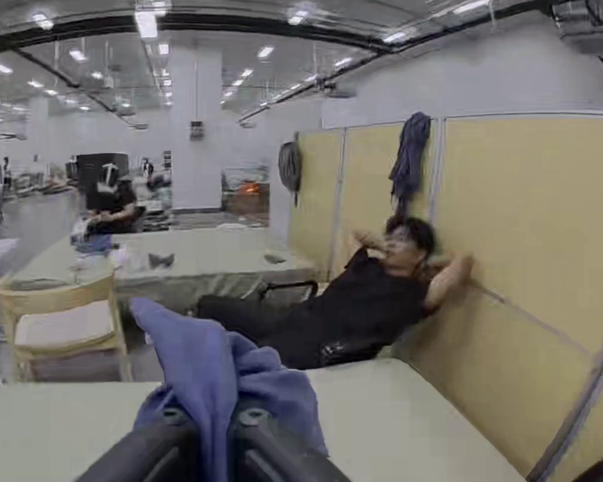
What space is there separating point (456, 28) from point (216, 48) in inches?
179.08

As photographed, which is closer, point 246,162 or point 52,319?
point 52,319

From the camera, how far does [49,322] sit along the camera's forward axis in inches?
47.87

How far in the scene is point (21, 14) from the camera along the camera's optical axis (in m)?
3.721

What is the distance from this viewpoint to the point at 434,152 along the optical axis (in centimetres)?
153.4

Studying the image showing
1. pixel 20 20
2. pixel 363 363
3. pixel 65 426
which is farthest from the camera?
pixel 20 20

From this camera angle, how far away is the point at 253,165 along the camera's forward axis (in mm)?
6983

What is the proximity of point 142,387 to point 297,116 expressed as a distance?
3.183 meters

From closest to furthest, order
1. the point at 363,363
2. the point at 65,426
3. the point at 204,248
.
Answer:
the point at 65,426 < the point at 363,363 < the point at 204,248

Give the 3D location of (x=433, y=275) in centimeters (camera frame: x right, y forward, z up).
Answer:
(57.3, 138.8, -14.1)

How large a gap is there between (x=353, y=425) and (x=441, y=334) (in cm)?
75.3

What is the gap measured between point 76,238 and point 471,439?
2.862 metres

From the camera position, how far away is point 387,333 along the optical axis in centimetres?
127.3

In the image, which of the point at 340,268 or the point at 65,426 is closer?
the point at 65,426

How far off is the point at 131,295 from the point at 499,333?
1.857 meters

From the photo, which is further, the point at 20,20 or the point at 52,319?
the point at 20,20

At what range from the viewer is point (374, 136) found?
2.038 metres

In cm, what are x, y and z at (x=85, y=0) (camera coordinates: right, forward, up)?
(-363.2, 421.0, 457.5)

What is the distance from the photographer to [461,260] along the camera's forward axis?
122.8 cm

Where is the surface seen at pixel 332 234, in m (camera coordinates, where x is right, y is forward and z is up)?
(0.235, 2.557, 0.052)

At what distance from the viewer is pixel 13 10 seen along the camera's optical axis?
3614mm

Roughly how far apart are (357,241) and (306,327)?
0.590 meters

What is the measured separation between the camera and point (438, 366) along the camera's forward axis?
1.412 metres
